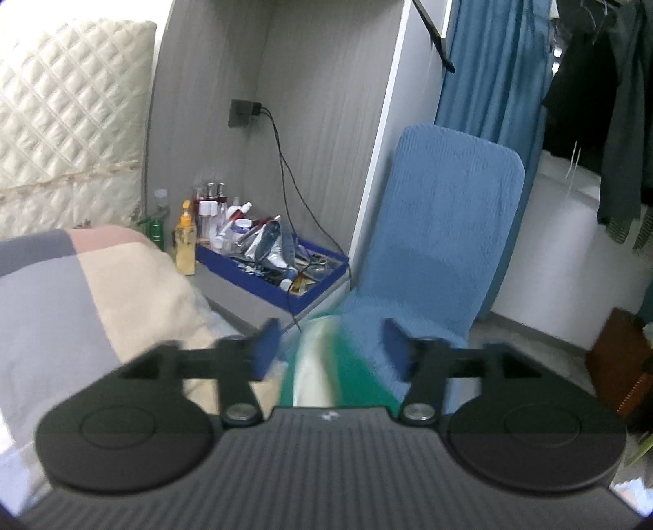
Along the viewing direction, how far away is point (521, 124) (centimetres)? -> 135.8 cm.
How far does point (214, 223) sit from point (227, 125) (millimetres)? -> 358 mm.
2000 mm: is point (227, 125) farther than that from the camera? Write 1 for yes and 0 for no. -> 0
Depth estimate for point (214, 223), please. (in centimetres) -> 80.2 cm.
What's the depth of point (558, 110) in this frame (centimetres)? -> 98.0 cm.
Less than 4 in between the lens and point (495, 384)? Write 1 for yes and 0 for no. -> 1
